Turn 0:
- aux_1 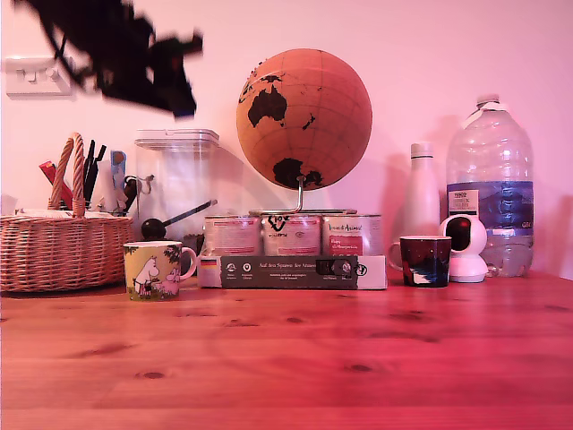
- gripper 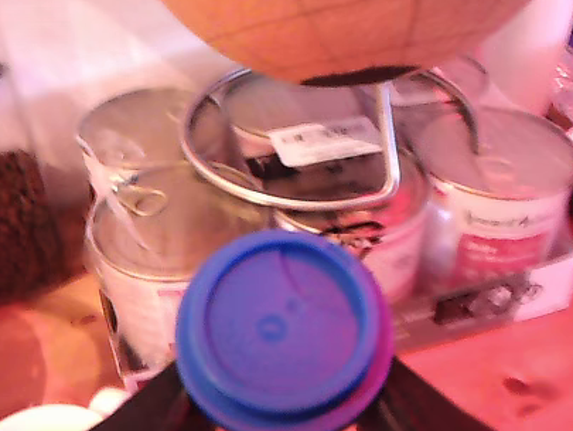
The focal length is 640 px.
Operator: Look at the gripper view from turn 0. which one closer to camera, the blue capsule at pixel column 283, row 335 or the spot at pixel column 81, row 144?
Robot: blue capsule at pixel column 283, row 335
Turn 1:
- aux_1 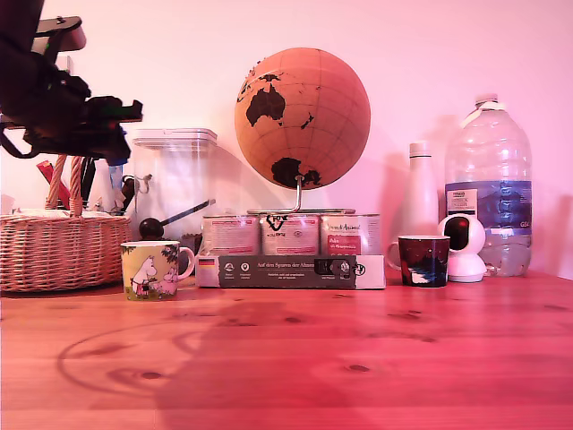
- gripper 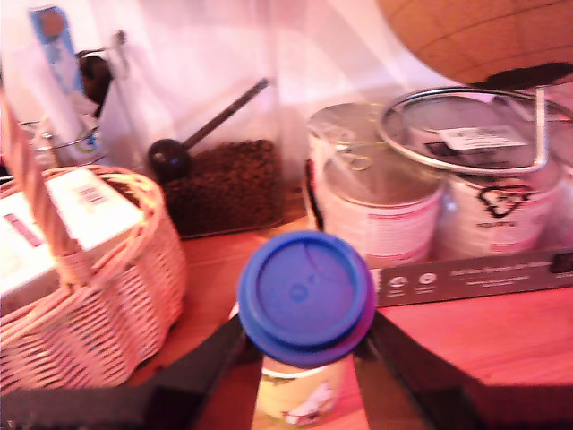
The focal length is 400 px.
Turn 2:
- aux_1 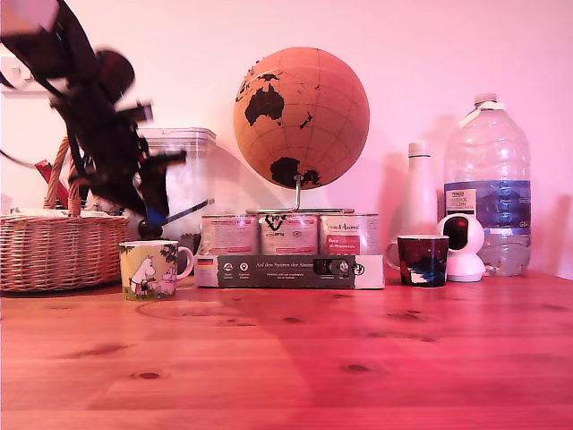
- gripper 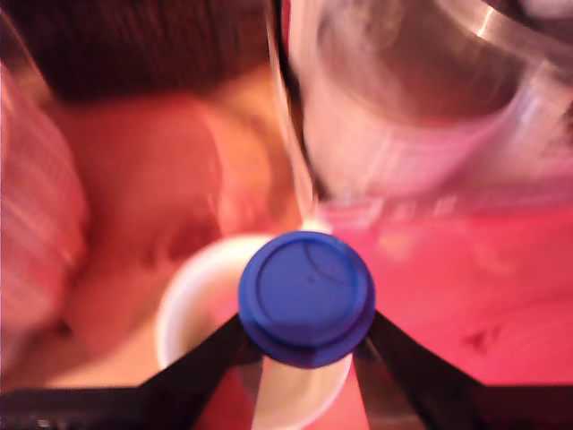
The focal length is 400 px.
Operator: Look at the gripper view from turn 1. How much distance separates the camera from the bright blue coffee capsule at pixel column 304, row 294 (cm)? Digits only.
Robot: 9.4
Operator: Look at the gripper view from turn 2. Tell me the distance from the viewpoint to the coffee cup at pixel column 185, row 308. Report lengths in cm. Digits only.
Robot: 18.1
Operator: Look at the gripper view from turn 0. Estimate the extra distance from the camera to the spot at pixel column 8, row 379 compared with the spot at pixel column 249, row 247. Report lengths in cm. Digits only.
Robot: 31.7
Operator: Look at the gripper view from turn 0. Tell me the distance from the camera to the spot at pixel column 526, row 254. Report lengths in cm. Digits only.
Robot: 40.8
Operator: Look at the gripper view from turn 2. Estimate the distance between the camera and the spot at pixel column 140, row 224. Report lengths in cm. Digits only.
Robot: 26.9
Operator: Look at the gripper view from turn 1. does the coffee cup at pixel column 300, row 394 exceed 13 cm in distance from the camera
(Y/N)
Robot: Y.
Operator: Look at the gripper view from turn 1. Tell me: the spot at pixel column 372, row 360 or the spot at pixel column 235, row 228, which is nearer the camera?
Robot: spot at pixel column 372, row 360
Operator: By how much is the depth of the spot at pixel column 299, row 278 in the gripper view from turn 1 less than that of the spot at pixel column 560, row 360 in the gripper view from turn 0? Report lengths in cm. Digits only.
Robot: 33.4
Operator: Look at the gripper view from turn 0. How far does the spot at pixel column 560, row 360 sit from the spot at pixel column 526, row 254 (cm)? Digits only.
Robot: 8.0
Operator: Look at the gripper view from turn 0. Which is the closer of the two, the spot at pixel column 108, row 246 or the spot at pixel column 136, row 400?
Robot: spot at pixel column 136, row 400
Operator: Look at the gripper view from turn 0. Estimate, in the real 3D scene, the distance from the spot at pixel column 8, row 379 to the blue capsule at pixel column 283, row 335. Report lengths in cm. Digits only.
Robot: 38.3
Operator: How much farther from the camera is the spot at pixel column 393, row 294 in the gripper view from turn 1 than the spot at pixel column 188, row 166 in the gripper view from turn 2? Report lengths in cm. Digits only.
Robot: 7.6
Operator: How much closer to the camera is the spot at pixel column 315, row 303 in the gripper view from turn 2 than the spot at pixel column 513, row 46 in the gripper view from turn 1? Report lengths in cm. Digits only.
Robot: 17.0
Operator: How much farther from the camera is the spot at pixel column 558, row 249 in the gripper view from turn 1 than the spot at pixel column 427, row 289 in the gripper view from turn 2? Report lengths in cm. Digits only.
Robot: 8.7
